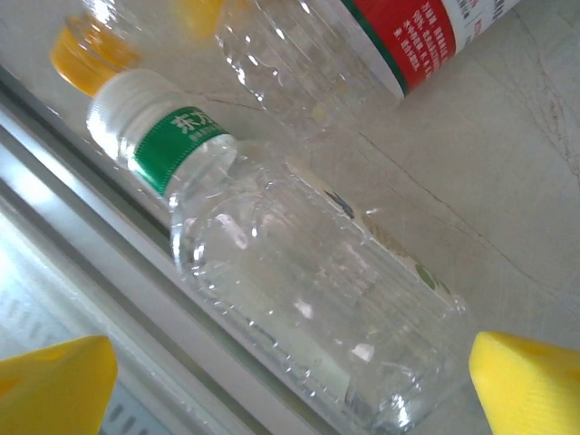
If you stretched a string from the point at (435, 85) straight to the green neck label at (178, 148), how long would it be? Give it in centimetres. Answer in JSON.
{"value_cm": 10.3}
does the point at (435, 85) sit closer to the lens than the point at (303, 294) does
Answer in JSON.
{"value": false}
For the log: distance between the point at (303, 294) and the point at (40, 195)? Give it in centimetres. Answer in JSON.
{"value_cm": 18.6}
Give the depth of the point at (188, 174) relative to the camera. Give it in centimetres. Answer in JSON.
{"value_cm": 12.8}
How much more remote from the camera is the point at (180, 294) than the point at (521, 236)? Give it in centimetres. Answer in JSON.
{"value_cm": 5.4}
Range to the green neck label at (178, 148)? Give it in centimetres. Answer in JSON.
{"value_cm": 12.8}
